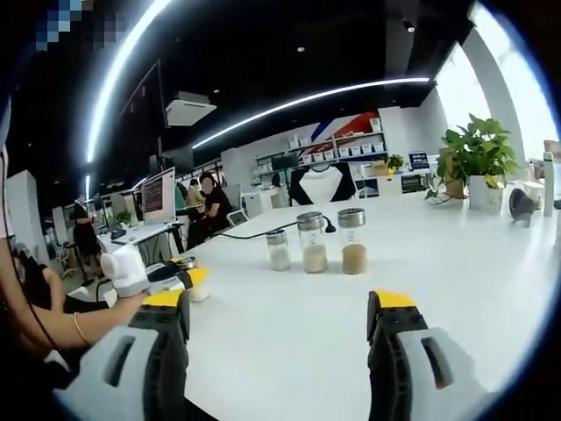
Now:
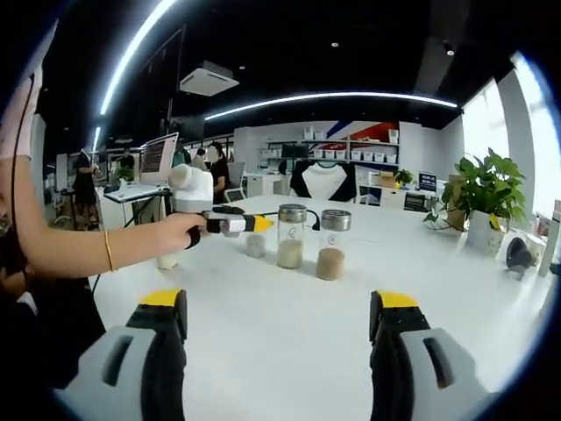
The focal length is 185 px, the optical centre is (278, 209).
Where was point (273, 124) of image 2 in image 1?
[257, 140]
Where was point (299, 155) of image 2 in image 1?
[289, 165]
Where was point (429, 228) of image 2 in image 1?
[432, 204]
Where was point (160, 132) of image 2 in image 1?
[152, 170]
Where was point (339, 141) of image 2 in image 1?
[325, 142]
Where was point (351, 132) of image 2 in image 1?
[334, 131]
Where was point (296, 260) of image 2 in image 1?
[322, 264]
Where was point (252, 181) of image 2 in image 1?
[249, 200]
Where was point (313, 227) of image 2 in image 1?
[326, 230]
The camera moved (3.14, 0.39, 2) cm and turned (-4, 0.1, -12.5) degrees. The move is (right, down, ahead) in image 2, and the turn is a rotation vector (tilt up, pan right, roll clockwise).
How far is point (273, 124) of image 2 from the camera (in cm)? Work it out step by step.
Same point in image 1: (257, 140)
Lens distortion: too large to triangulate
Depth ≈ 544.3 cm
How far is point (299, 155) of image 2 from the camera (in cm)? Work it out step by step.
Same point in image 1: (289, 165)
Lens distortion: small
With the camera's turn undone = (289, 165) rotated by (4, -0.1, 12.5) degrees = (300, 155)
Shift in x = 300 - 299 = 1 px, too small to triangulate
Depth ≈ 382.4 cm
